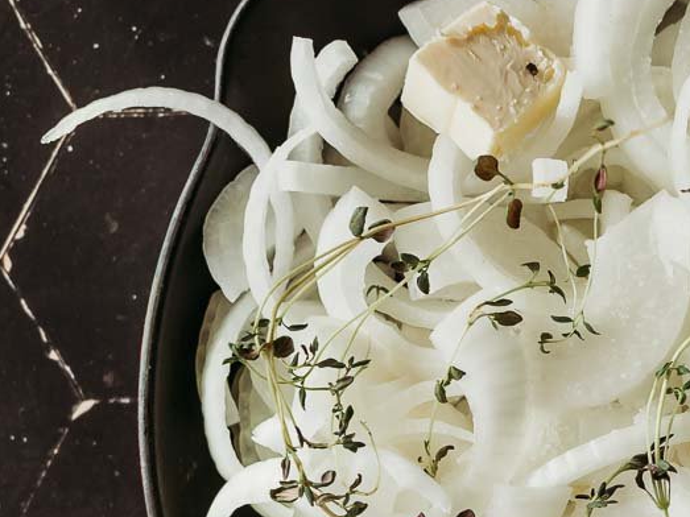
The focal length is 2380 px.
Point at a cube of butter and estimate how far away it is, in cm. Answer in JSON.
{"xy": [483, 81], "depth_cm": 53.6}
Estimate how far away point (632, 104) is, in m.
0.547
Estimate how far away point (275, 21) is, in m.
0.562
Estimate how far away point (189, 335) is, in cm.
57.3
